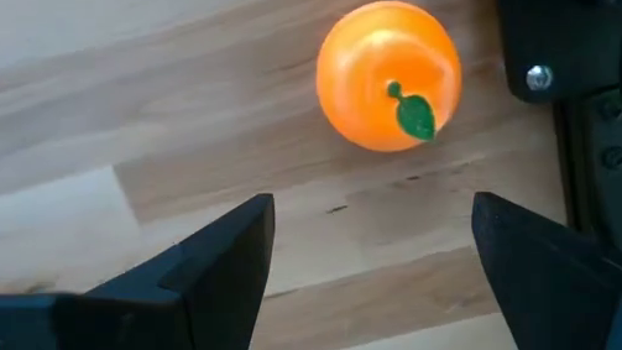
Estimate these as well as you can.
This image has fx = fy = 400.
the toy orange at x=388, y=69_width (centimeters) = 5.0
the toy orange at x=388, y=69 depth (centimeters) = 13.4
